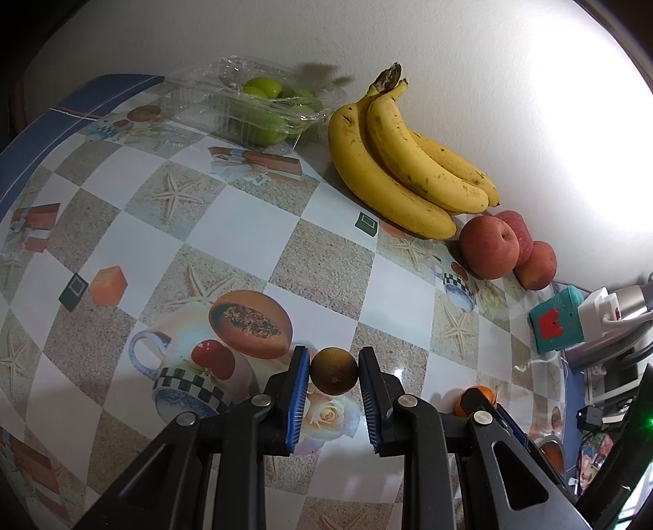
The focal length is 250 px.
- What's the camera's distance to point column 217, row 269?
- 149mm
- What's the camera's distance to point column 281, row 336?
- 148mm
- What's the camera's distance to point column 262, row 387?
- 131mm
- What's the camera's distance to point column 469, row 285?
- 239mm
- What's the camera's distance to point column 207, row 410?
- 113mm
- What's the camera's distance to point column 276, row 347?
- 144mm
